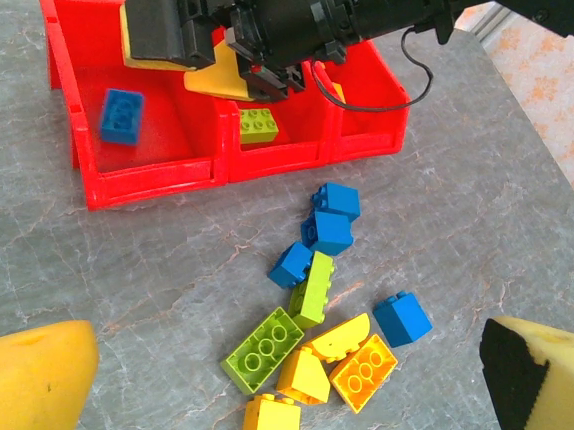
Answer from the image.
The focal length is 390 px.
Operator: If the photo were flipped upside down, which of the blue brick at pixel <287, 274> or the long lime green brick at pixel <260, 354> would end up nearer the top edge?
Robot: The long lime green brick
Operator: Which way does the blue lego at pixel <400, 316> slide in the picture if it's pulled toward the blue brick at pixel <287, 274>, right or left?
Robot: Left
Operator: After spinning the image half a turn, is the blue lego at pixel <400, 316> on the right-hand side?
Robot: No
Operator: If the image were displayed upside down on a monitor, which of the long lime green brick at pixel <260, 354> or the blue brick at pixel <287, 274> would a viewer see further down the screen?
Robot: The blue brick
